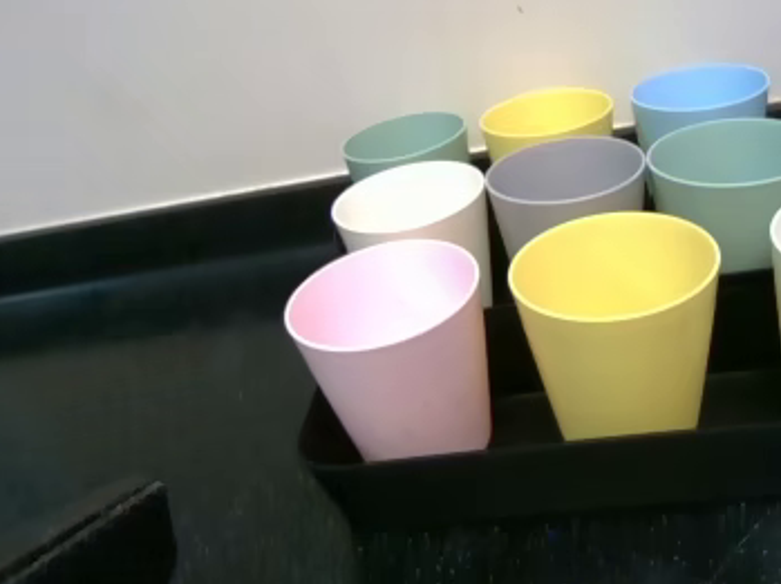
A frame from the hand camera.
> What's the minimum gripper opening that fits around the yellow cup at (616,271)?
About 2.6 inches.
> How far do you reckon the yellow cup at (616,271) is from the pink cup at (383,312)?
Close to 4.0 inches.
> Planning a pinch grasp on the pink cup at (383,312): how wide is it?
2.7 inches, roughly.
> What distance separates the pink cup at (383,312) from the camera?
Its depth is about 12.5 inches.
